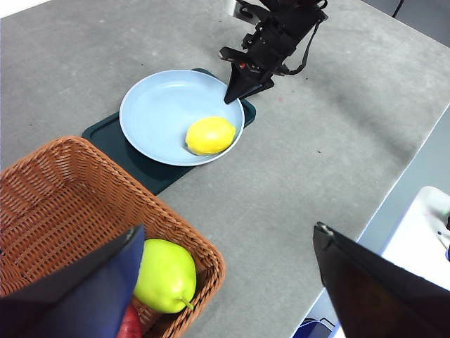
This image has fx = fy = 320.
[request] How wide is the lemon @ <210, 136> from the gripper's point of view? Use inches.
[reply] 3.0 in.
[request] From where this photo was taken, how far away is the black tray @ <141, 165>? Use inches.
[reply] 19.6 in.
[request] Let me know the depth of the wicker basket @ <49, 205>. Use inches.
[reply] 17.3 in.
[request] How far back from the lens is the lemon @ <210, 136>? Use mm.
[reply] 486 mm.
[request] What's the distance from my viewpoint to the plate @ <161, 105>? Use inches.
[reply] 22.4 in.
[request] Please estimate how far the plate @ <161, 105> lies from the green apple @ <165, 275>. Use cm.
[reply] 33.0 cm.
